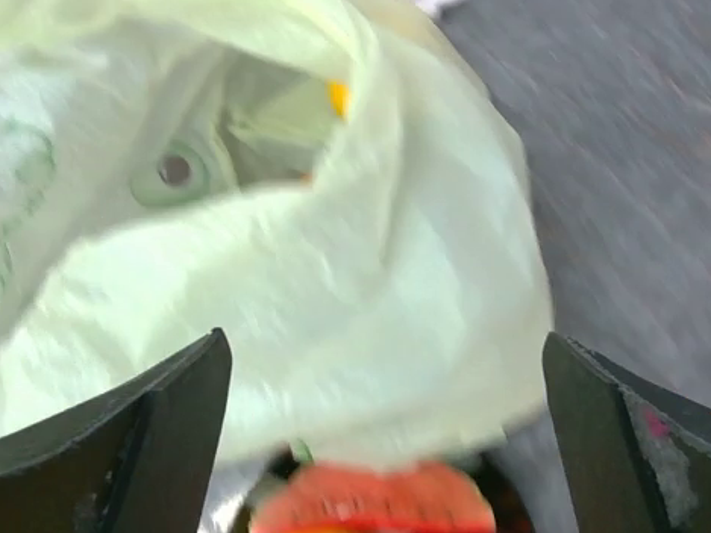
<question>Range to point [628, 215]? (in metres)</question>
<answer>0.44m</answer>
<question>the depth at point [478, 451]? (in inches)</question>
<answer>16in</answer>
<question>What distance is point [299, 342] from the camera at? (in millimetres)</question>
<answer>287mm</answer>
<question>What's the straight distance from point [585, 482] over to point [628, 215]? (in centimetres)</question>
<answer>37cm</answer>
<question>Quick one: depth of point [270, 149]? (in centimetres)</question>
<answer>46cm</answer>
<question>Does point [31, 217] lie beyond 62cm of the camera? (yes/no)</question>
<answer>No</answer>
